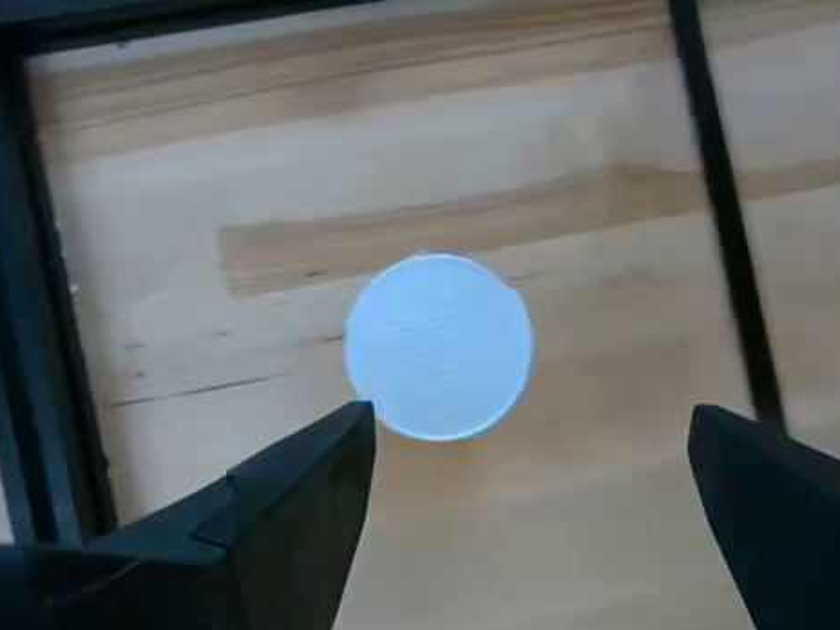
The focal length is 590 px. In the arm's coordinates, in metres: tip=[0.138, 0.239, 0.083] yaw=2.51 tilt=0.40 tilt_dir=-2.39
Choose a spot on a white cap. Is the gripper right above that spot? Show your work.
White cap: pixel (440, 344)
Where the gripper would land: (520, 414)
Gap right in the picture ~ -0.019 m
Gap up in the picture ~ 0.018 m
Picture right, in the arm's axes = (cos(yaw), sin(yaw)) = (cos(2.51), sin(2.51)) = (-0.807, 0.590)
Picture up, in the arm's axes = (-sin(yaw), cos(yaw)) = (-0.590, -0.807)
Move = gap right * picture right + gap up * picture up = -0.019 * (-0.807, 0.590) + 0.018 * (-0.590, -0.807) = (0.005, -0.026) m
New position = tip + move = (0.138, 0.239) + (0.005, -0.026) = (0.143, 0.213) m
Length of the move = sqrt(0.005**2 + (-0.026)**2) = 0.026 m
Lined up (within 0.02 m)? 0.026 >= 0.02, so no
